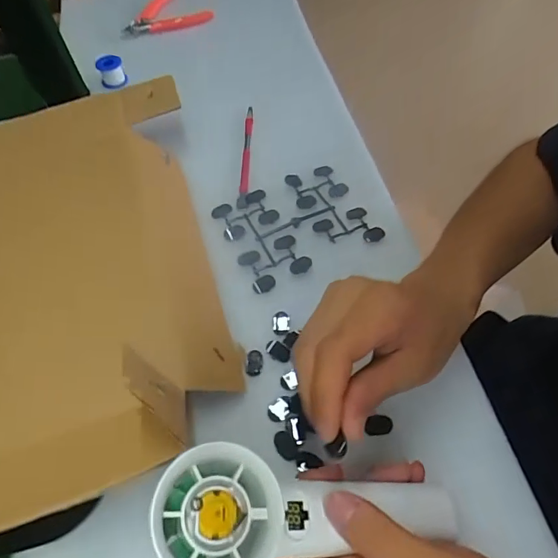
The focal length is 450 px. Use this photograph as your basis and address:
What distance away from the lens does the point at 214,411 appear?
31.2 centimetres

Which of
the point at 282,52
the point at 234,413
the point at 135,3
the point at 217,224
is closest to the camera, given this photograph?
the point at 234,413

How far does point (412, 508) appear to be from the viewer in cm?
23.1

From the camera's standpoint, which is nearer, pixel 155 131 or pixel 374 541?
pixel 374 541

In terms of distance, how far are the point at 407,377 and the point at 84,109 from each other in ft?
1.233

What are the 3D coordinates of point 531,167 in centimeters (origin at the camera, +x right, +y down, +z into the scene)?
(19.9, -8.8, 35.3)

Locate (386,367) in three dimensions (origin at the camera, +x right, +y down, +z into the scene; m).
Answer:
(0.055, 0.045, 0.230)

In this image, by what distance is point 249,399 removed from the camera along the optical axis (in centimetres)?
32.0

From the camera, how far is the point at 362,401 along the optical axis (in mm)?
219

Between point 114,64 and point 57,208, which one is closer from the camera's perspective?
point 57,208

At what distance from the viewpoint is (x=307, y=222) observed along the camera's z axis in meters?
0.398

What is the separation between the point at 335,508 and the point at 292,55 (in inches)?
43.32

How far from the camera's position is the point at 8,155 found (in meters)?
0.414

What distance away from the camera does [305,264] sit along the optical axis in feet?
1.214

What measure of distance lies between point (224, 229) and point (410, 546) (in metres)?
0.282

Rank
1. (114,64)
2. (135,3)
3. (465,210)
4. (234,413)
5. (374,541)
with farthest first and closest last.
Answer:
(135,3), (114,64), (465,210), (234,413), (374,541)

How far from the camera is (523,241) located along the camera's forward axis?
0.355 metres

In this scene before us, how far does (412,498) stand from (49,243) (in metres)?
0.378

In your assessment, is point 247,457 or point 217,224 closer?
point 247,457

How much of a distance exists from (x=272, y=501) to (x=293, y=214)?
25.6 centimetres

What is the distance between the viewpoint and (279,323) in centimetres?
35.3

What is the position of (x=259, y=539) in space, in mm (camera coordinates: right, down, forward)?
(-8, 113, 194)

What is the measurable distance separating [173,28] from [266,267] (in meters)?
0.388
